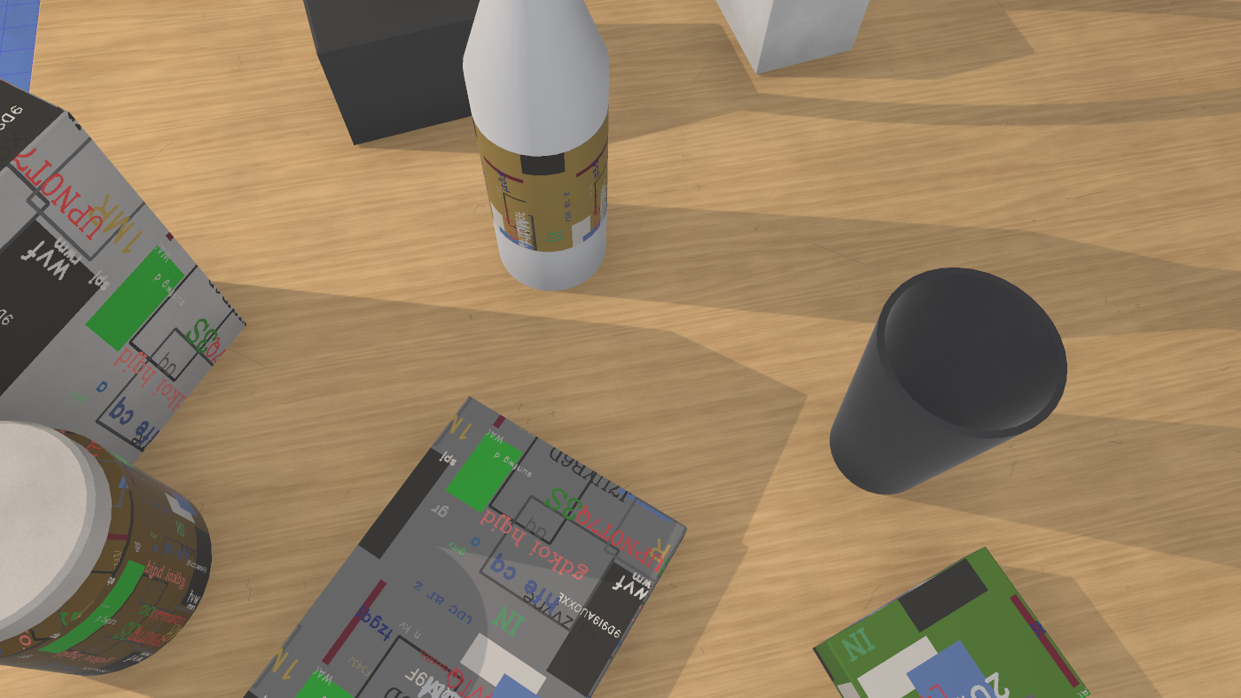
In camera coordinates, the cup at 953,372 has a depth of 0.380m.
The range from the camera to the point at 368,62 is 0.440m.
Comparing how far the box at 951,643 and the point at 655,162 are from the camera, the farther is the point at 655,162.
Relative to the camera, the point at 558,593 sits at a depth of 0.367m.
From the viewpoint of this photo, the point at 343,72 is 0.440m away.
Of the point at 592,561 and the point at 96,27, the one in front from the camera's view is the point at 592,561.
